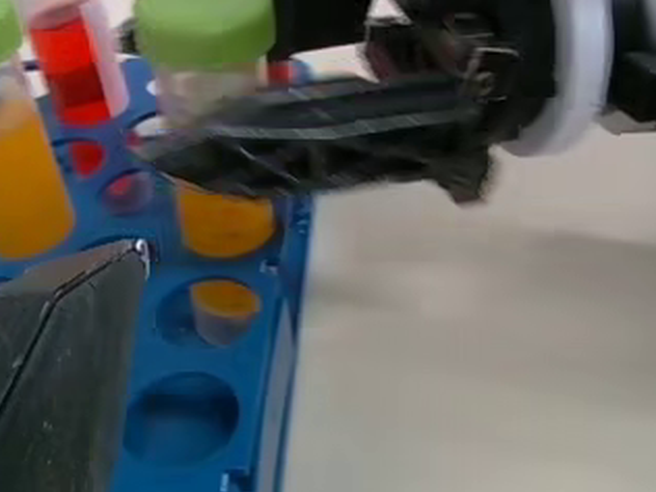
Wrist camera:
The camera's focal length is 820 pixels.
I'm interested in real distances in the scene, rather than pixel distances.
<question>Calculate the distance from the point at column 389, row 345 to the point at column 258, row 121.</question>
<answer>It's about 10.4 cm.</answer>
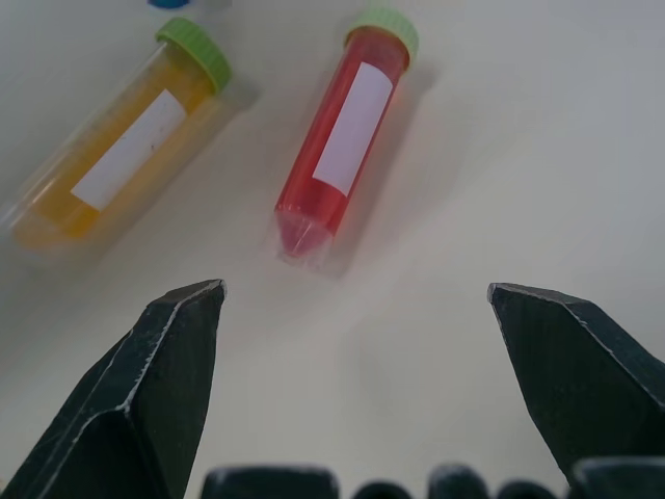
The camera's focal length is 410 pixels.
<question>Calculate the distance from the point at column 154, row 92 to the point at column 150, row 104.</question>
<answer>It's about 0.6 cm.</answer>
